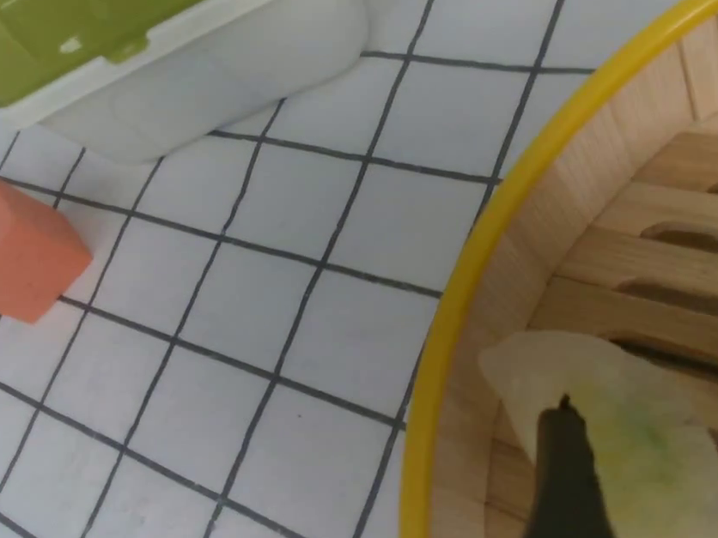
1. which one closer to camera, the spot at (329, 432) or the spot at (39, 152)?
spot at (329, 432)
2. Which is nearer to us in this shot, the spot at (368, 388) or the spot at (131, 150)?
spot at (368, 388)
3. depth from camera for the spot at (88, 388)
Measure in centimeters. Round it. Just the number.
29
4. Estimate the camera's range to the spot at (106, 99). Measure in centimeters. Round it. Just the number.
28
